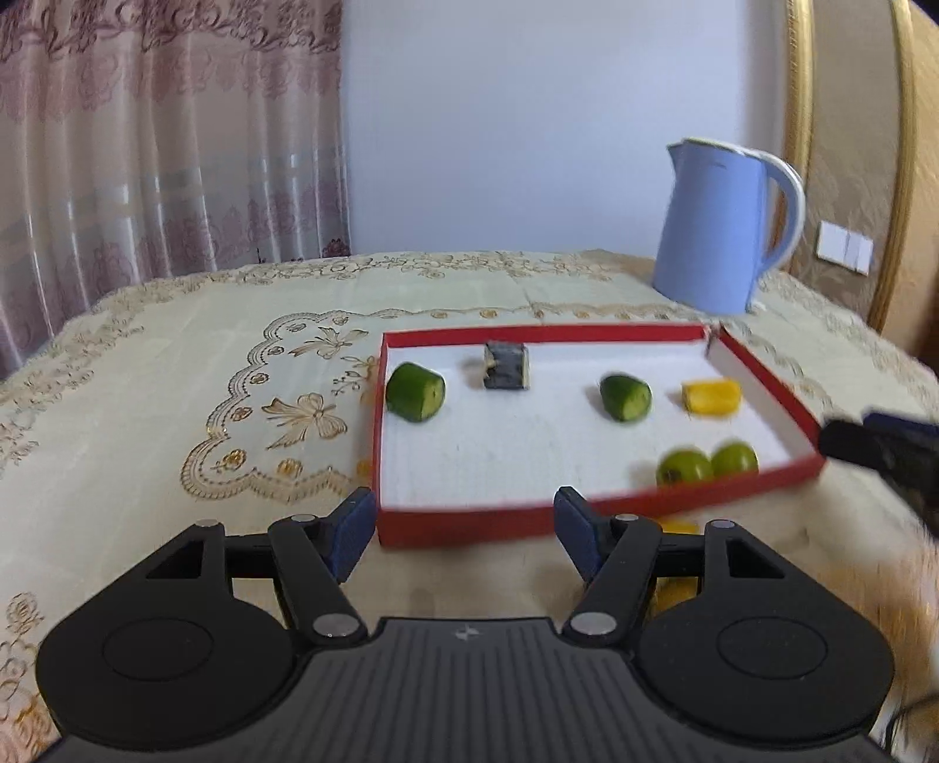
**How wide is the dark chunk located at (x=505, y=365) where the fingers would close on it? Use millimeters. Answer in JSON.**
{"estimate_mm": 31}

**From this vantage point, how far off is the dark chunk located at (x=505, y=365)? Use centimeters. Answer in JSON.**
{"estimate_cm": 31.6}

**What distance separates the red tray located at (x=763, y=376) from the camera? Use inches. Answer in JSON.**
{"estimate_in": 12.6}

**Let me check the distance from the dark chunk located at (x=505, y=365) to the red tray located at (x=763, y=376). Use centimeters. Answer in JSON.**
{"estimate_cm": 23.1}

